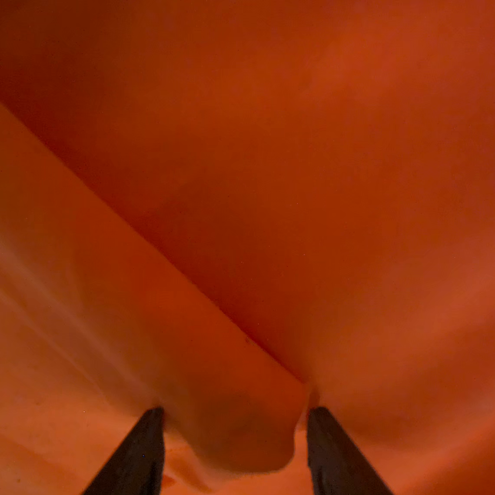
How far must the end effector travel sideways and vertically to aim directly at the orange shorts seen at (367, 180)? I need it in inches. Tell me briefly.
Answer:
Go 1.2 inches right and 2.8 inches up.
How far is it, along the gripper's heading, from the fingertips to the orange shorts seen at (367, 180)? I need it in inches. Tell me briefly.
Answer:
Looks like 0.4 inches.
